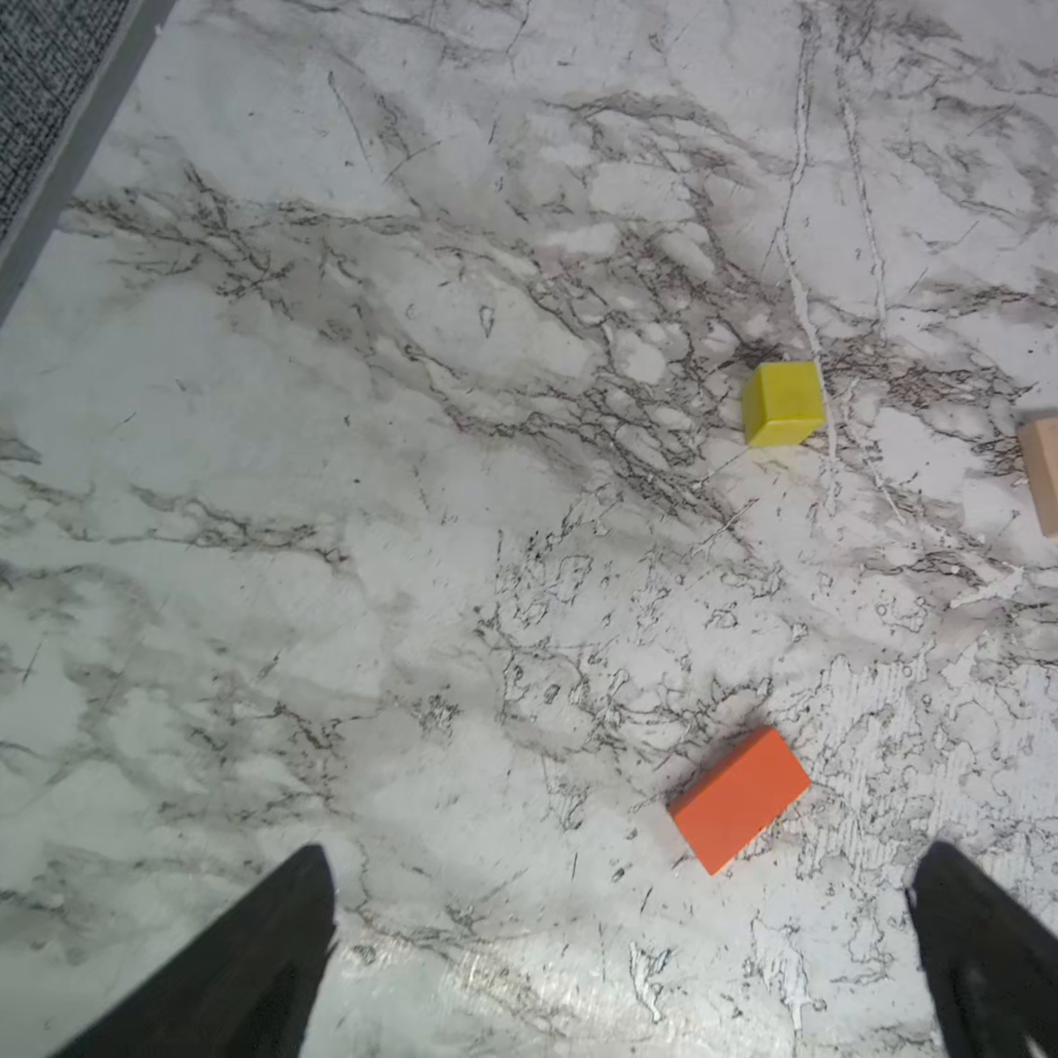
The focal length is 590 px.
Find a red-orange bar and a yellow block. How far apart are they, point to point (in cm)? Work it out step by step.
Red-orange bar: pixel (738, 799), depth ~ 26.3 cm
Yellow block: pixel (785, 387), depth ~ 28.6 cm
Offset in the image plane ~ 17.9 cm
Depth offset = 28.6 - 26.3 = 2.3 cm
Total distance = sqrt(offset in the image plane**2 + depth offset**2) = sqrt(17.9**2 + 2.3**2) = 18.0 cm
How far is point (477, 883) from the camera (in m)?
0.26
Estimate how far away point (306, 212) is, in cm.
30.4
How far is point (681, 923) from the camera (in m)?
0.27
